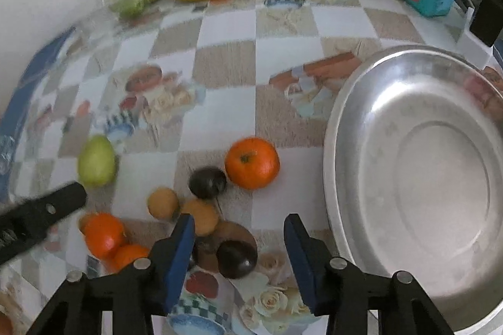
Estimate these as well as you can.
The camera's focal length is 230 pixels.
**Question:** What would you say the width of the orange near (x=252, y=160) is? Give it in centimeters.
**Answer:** 3.6

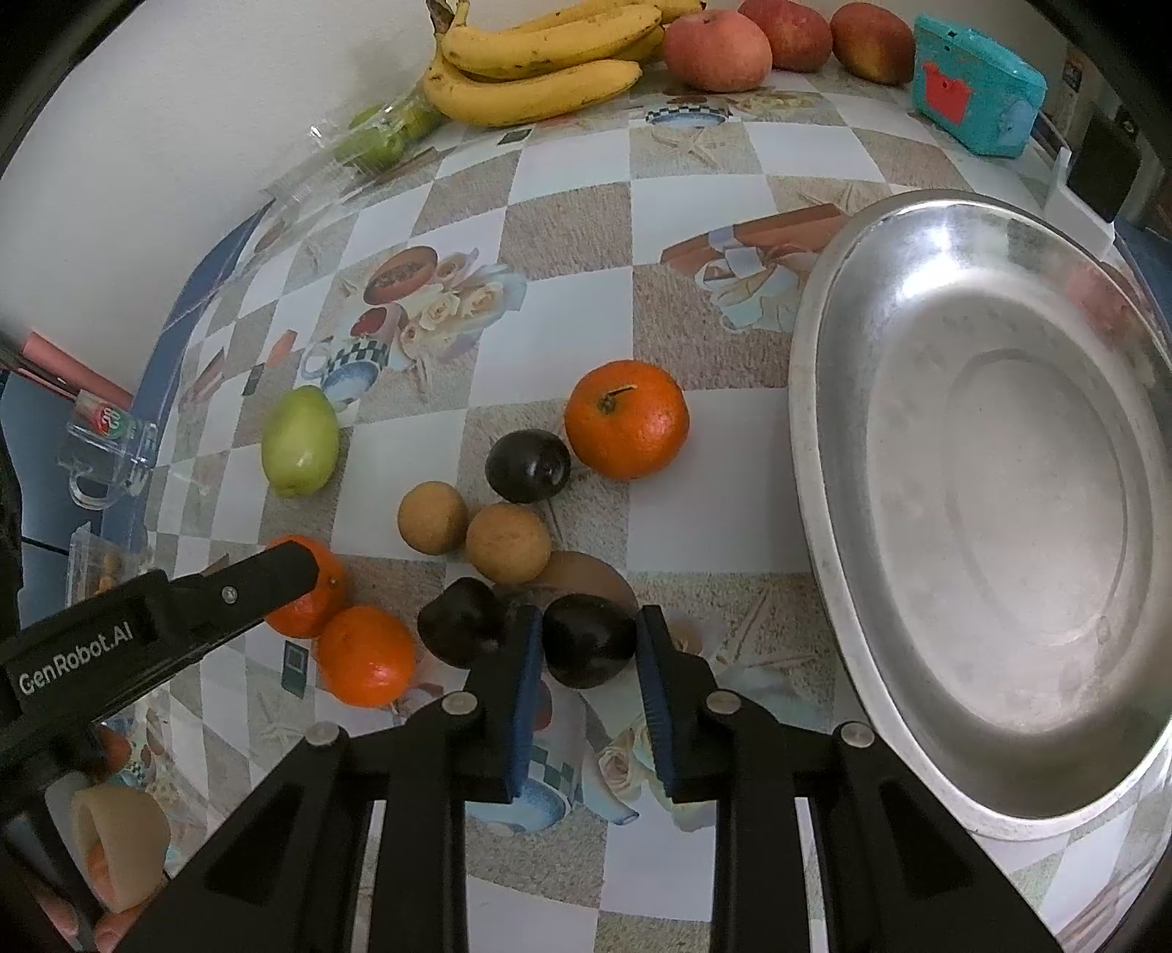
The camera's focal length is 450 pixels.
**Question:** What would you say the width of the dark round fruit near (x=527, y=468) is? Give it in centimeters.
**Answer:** 2.7

